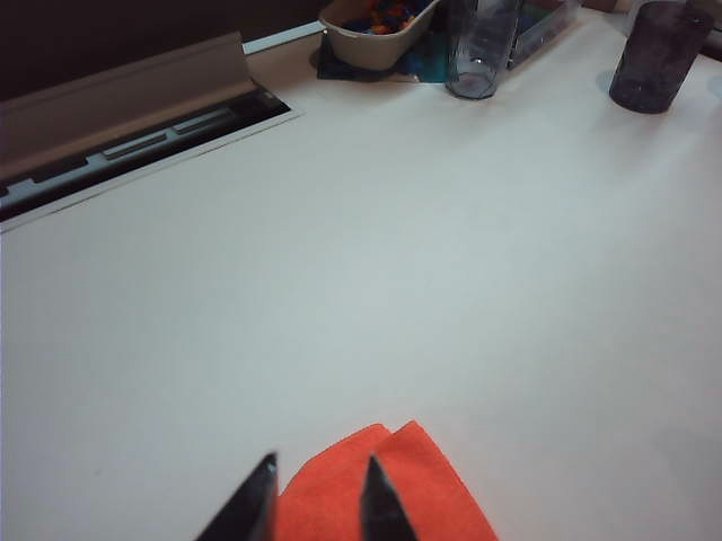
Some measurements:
How much left-right adjustment before the fingers are lined up with the orange cloth located at (423,496)? Tell me briefly. -> My estimate is 1.5 inches right.
How far ahead along the tool axis is the orange cloth located at (423,496) from the TCP? Tell me briefly. -> 5.0 inches along the approach axis.
